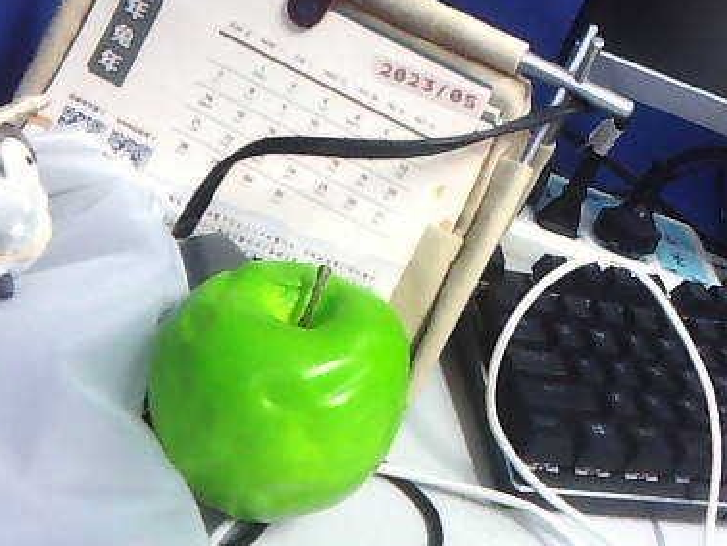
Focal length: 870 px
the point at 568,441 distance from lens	34.3 cm
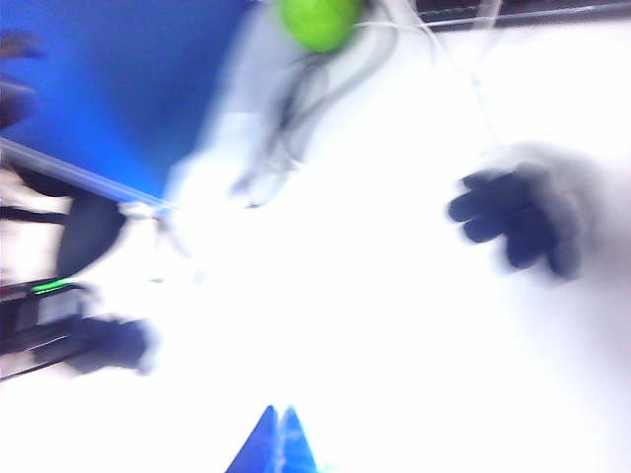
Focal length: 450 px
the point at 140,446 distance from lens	50.8 cm
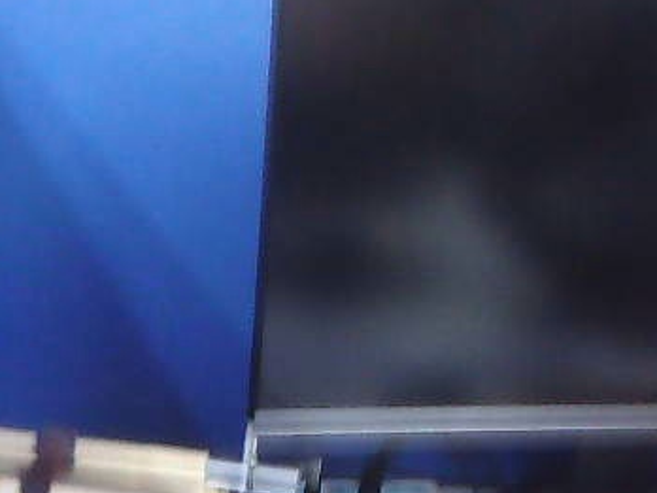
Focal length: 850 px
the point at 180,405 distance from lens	64.8 cm
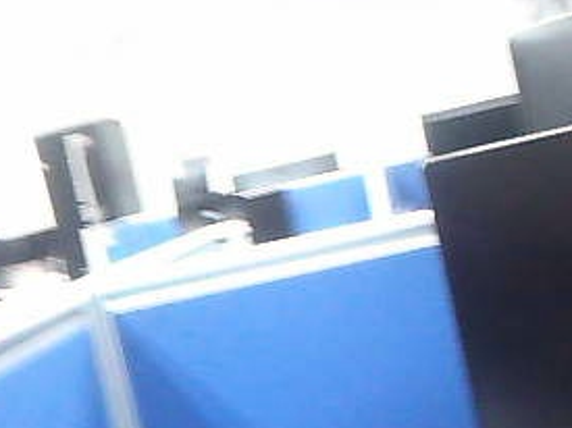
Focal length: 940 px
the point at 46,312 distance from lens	59.2 cm
